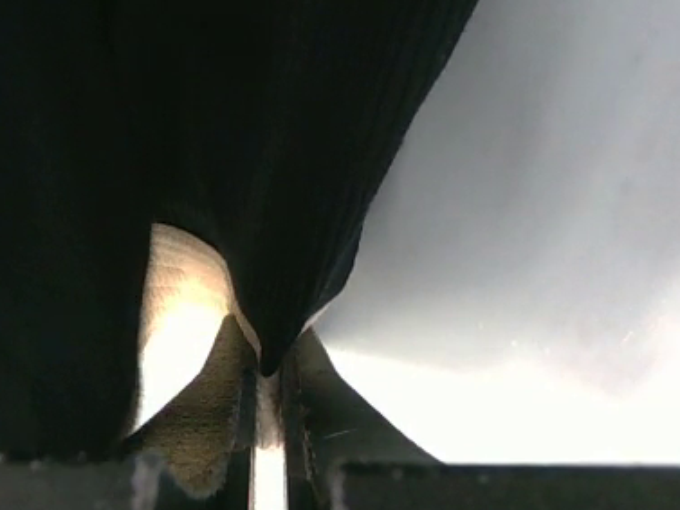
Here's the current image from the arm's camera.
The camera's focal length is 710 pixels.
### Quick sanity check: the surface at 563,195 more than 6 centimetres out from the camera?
yes

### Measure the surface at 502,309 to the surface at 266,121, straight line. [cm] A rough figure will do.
approximately 5 centimetres

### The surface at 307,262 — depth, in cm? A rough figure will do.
approximately 12 centimetres

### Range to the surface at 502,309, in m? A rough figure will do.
approximately 0.13 metres

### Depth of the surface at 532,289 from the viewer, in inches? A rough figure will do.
approximately 5 inches

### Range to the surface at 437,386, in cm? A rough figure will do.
approximately 15 centimetres

